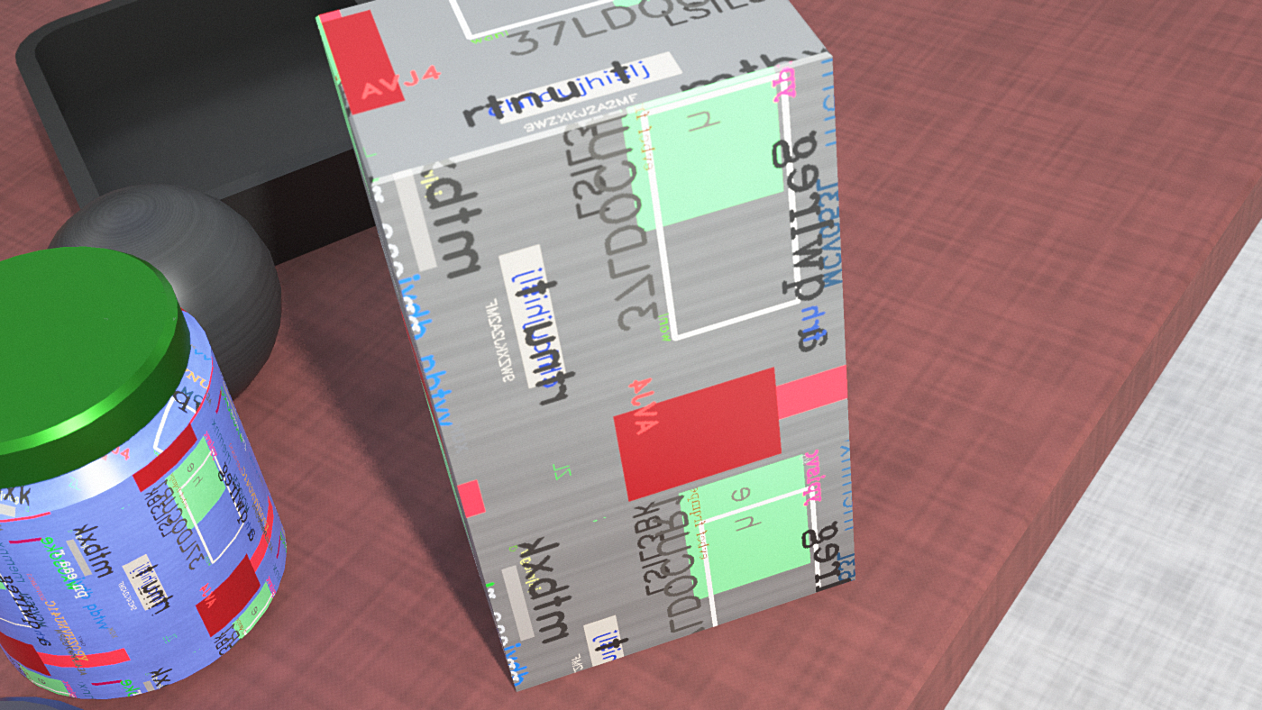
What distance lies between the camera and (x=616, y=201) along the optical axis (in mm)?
338

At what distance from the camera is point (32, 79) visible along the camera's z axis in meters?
0.625

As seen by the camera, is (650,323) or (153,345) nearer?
(650,323)

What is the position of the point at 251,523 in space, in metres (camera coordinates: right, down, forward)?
(-0.102, 0.045, 0.443)

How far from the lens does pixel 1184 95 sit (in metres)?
0.587

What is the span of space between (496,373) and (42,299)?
0.445 ft

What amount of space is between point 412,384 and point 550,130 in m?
0.216

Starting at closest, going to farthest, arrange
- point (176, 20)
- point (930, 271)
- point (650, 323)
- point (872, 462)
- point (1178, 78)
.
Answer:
point (650, 323) < point (872, 462) < point (930, 271) < point (1178, 78) < point (176, 20)

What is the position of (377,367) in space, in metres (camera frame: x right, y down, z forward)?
(-0.083, 0.004, 0.533)

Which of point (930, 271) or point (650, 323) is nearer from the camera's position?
point (650, 323)

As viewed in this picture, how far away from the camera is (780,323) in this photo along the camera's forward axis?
375 mm

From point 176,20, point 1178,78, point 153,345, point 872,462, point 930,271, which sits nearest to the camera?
point 153,345

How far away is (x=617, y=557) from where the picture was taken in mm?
409

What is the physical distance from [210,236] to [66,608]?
0.410 feet

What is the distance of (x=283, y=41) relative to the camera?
68.4 cm

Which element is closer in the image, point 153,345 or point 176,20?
point 153,345

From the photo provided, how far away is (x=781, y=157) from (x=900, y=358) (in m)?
0.176

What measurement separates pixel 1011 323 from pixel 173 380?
0.840 feet

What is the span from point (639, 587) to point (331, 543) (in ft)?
0.354

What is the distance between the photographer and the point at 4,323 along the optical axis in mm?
413

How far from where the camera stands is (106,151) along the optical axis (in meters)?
0.640

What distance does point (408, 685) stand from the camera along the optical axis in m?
0.438

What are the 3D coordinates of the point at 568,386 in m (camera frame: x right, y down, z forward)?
(-0.014, 0.007, 0.368)
